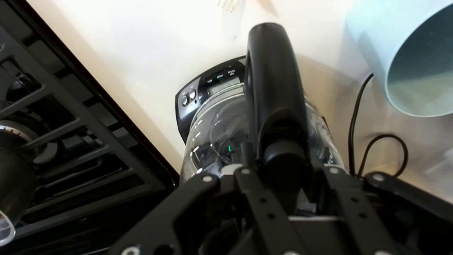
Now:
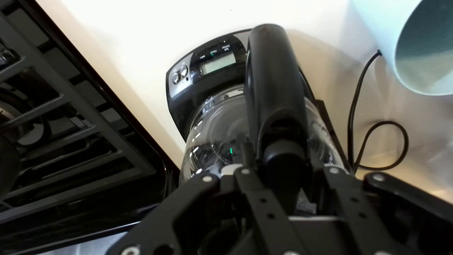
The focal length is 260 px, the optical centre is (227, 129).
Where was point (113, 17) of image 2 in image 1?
[125, 46]
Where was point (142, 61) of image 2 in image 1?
[152, 84]
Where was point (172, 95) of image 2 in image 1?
[182, 117]
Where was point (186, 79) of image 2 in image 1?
[194, 102]
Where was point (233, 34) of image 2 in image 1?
[238, 60]
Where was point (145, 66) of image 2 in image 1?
[155, 89]
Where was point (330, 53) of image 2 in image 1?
[328, 73]
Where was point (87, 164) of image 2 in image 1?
[99, 181]
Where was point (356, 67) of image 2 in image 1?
[354, 85]
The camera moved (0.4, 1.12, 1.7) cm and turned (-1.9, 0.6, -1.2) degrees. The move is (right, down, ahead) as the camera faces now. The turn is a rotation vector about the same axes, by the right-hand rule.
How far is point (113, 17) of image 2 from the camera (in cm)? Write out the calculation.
Match in image 1: (125, 46)
Lens distortion: small
Without the rotation = (125, 46) rotated by (1.9, -0.6, 1.2) degrees = (123, 34)
Shift in y = 34 - 17 = 17 px
Pixels from centre = 34 - 129 = -95 px
Depth = (focal length × move down - pixels from centre × move ahead) / shift = (260 × 1.12 - (-95) × 1.7) / 17 = (291.2 - (-161.5)) / 17 = 452.7 / 17 = 26.6 cm
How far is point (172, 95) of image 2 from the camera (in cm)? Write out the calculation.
Match in image 1: (182, 117)
Lens distortion: small
Without the rotation = (182, 117) rotated by (1.9, -0.6, 1.2) degrees = (179, 107)
Shift in y = 107 - 95 = 12 px
Pixels from centre = 107 - 129 = -22 px
Depth = (focal length × move down - pixels from centre × move ahead) / shift = (260 × 1.12 - (-22) × 1.7) / 12 = (291.2 - (-37.4)) / 12 = 328.6 / 12 = 27.4 cm
